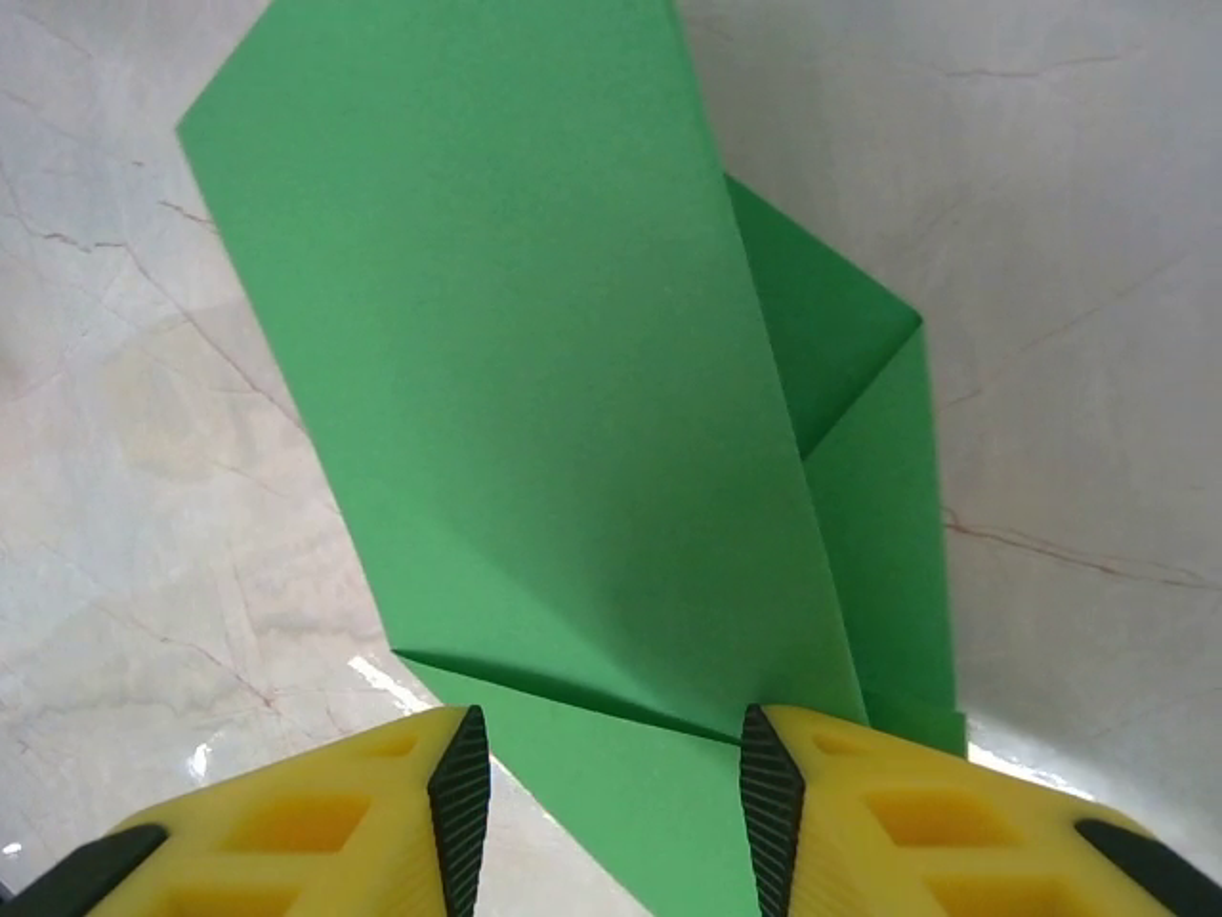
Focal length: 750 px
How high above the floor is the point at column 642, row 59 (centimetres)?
3.0
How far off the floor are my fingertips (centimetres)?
2.8
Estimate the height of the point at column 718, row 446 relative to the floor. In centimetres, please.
2.7
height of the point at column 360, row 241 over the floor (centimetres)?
2.0
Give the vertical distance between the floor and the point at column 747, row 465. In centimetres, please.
2.7
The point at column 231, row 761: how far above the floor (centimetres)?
0.0
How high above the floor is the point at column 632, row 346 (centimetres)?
2.7
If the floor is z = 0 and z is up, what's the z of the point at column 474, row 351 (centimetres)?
2.1
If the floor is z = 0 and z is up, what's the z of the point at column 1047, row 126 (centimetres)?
0.0
